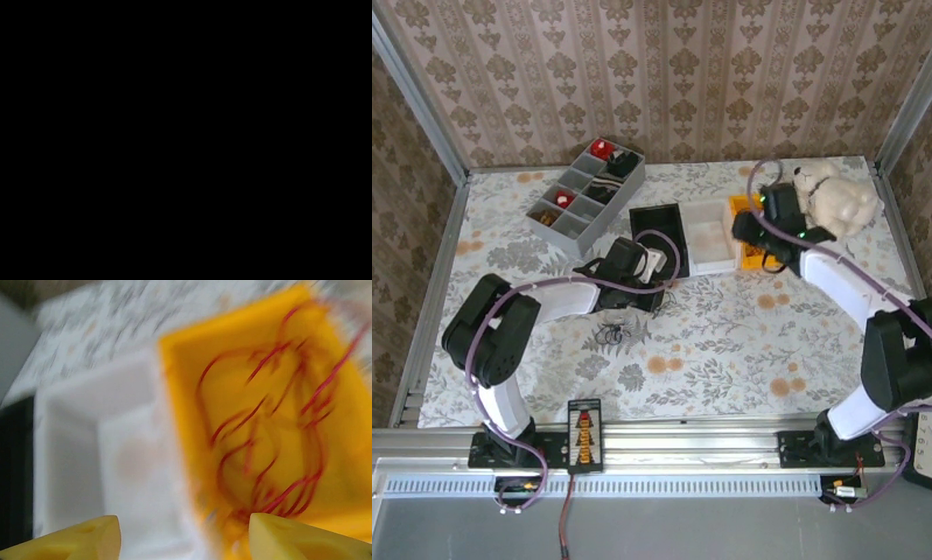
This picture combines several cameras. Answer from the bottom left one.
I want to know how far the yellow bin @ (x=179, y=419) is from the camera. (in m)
The yellow bin @ (x=179, y=419) sits 0.186m from the camera.
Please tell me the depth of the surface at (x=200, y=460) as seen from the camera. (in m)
The camera is separated from the surface at (x=200, y=460) by 0.184m.
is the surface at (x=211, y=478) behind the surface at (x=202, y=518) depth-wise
Yes.
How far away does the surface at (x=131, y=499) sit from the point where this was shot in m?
Looking through the camera, the surface at (x=131, y=499) is about 0.258m away.
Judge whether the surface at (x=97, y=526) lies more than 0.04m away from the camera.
Yes.
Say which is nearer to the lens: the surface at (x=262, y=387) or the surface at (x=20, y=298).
The nearer to the camera, of the surface at (x=262, y=387) and the surface at (x=20, y=298), is the surface at (x=262, y=387).
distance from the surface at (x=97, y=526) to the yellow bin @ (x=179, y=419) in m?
Measured in 3D, the distance from the surface at (x=97, y=526) to the yellow bin @ (x=179, y=419) is 0.113m.
